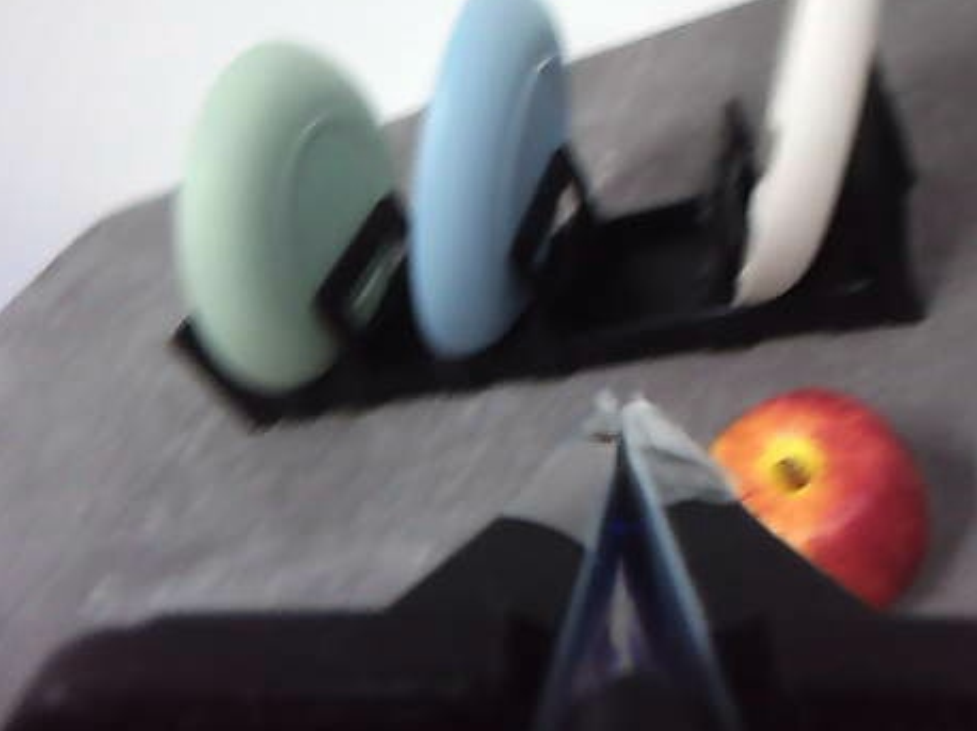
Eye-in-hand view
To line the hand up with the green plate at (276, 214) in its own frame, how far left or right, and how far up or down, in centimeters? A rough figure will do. 17 centimeters to the left; 9 centimeters down
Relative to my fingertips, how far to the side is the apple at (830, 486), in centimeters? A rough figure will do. 6 centimeters to the right
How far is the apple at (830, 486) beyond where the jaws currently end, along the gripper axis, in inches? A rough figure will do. 5 inches
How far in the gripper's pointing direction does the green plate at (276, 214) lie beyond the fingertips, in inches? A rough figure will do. 13 inches
